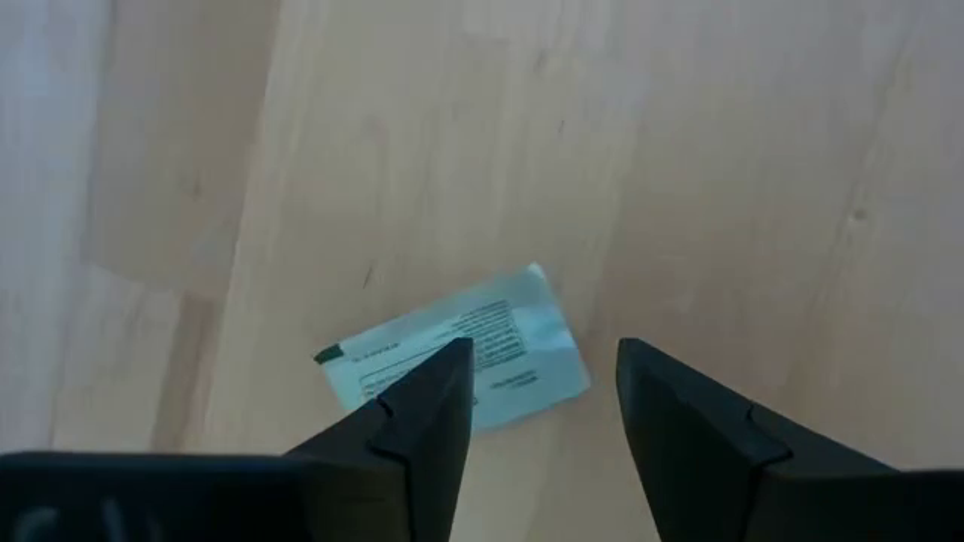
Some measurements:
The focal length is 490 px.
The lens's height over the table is 4.7 inches.
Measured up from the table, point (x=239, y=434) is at 0.0 inches.
